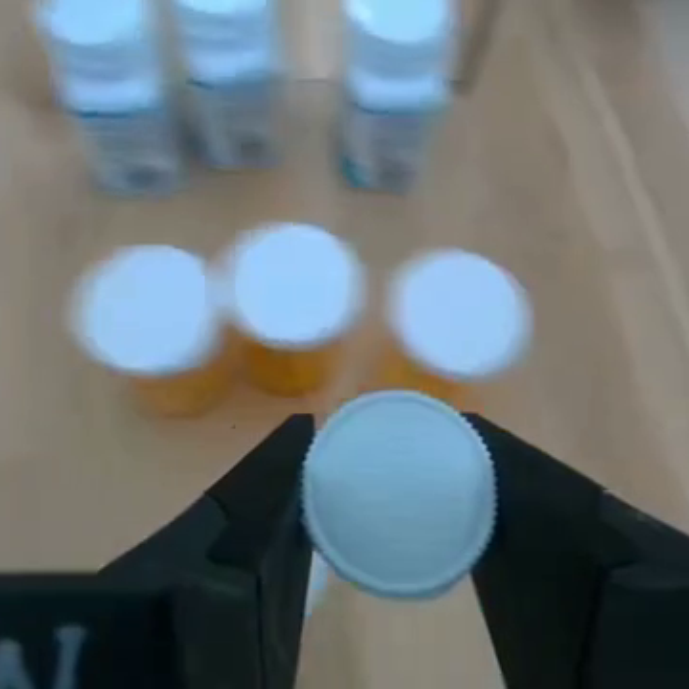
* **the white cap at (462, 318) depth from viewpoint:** 205 millimeters.
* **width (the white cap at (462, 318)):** 48 millimeters.
